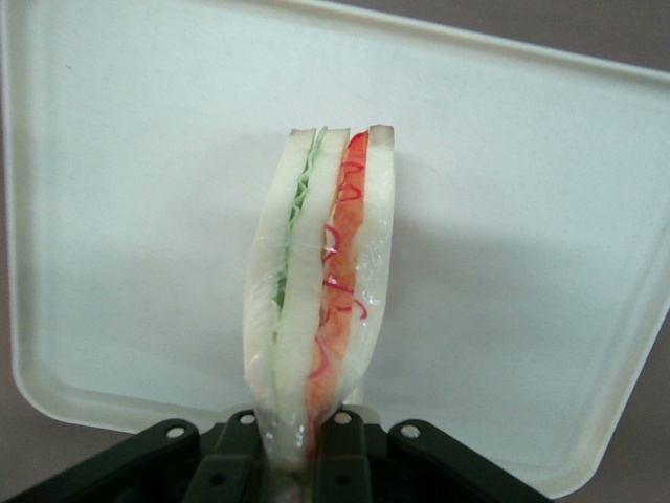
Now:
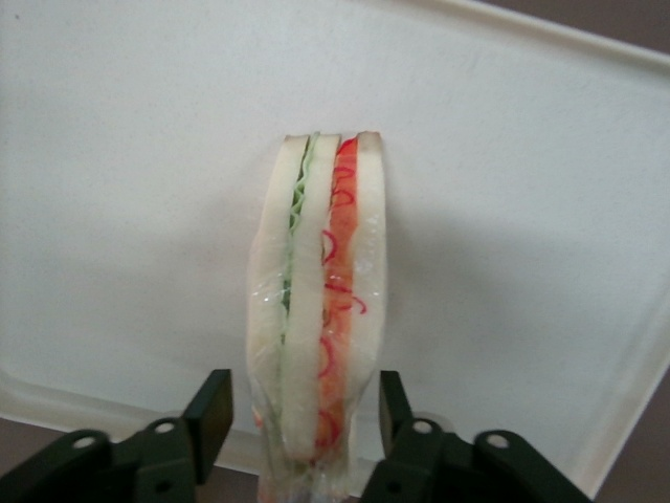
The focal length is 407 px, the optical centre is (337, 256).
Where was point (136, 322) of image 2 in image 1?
[175, 327]
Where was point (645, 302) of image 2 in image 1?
[629, 281]
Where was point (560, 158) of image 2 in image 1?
[545, 158]
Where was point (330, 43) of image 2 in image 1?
[337, 71]
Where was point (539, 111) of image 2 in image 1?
[523, 119]
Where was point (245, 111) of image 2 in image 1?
[266, 134]
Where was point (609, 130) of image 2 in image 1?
[586, 131]
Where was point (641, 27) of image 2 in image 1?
[605, 43]
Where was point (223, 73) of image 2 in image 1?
[245, 102]
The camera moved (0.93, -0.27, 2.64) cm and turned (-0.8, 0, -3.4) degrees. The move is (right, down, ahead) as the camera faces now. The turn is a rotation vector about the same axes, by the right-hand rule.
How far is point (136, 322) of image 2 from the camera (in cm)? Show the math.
In image 1: (175, 327)
Lens distortion: small
Corrected for the turn = (175, 327) rotated by (0.8, 0, 3.4) degrees = (172, 311)
Parallax in x = 172 - 136 = 36 px
Pixels from centre = 172 - 337 = -165 px
Depth = (focal length · move right - pixels from centre · move ahead) / parallax = (407 · 0.93 - (-165) · 2.64) / 36 = (378.51 - (-435.6)) / 36 = 814.11 / 36 = 22.6 cm
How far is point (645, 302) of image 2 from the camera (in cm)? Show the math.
In image 1: (629, 281)
Lens distortion: small
Corrected for the turn = (629, 281) rotated by (0.8, 0, 3.4) degrees = (627, 293)
Parallax in x = 627 - 645 = -18 px
Pixels from centre = 627 - 337 = 290 px
Depth = (focal length · move right - pixels from centre · move ahead) / parallax = (407 · 0.93 - 290 · 2.64) / (-18) = (378.51 - 765.6) / (-18) = -387.09 / (-18) = 21.5 cm
